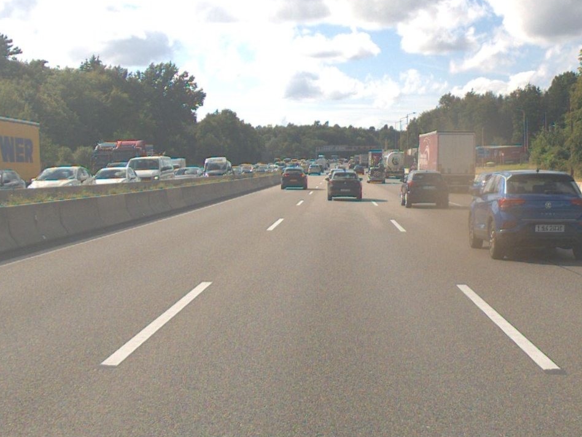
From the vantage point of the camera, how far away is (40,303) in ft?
38.1

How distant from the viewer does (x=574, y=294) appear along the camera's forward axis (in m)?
12.4

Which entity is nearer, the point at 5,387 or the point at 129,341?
the point at 5,387

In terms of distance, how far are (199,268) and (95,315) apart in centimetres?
510

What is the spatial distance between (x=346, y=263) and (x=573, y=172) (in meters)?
4.05

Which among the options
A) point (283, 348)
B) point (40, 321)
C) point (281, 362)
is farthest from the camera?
point (40, 321)

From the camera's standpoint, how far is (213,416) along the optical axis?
6.34 metres

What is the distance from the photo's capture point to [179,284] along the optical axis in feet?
44.6

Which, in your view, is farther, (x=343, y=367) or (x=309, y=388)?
(x=343, y=367)

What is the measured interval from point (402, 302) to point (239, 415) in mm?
5661

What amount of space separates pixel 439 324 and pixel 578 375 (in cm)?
267

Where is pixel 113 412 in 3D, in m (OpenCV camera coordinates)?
(-1.13, 1.17, 6.50)

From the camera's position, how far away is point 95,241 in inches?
861

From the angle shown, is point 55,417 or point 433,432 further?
point 55,417

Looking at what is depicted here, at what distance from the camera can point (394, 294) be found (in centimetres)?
1247

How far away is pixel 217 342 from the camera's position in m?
9.04

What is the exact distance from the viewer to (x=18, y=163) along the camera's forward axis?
169ft

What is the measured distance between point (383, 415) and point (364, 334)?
3070mm

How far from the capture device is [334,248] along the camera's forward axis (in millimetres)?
19731

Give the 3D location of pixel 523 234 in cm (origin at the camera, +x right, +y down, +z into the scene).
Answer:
(377, 25, 1593)

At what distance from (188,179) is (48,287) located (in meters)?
36.5

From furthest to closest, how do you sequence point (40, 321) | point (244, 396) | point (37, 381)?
point (40, 321)
point (37, 381)
point (244, 396)

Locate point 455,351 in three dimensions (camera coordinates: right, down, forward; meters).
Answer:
(1.42, 1.09, 8.51)
